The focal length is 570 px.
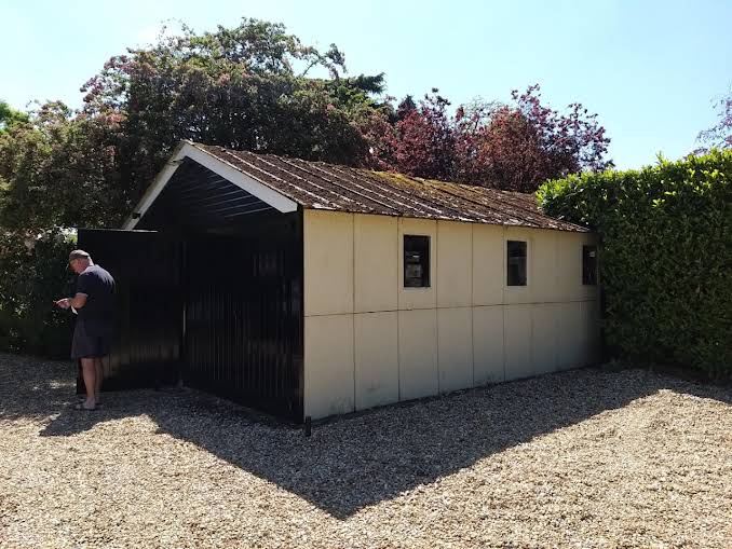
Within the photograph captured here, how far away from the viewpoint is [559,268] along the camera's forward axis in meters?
10.1

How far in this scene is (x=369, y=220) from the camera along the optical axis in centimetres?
739

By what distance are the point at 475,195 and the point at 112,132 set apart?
7888 mm

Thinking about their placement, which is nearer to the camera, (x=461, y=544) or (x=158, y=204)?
(x=461, y=544)

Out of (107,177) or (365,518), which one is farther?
(107,177)

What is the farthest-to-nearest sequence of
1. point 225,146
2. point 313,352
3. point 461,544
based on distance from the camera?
point 225,146 > point 313,352 > point 461,544

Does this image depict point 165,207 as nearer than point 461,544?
No

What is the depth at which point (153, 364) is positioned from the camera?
893 centimetres

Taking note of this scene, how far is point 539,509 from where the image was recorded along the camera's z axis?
439 cm

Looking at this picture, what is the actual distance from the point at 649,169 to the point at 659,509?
7099 mm

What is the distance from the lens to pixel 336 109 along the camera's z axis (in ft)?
50.6

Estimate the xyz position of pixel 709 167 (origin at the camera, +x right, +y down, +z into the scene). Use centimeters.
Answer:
(556, -173, 918)

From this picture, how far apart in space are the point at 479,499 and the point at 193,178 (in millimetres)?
6323

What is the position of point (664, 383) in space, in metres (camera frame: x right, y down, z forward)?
(4.74, 1.73, 9.02)

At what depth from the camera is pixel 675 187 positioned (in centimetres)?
946

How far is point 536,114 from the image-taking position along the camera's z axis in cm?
1966

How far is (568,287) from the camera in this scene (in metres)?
10.3

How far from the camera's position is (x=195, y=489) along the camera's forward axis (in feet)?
16.0

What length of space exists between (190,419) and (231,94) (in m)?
9.32

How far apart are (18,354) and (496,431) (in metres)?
10.9

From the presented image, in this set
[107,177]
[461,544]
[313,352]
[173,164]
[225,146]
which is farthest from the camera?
[225,146]

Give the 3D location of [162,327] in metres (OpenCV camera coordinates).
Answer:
(-3.23, 0.84, 9.02)

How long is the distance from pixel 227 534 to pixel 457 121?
18.1 metres
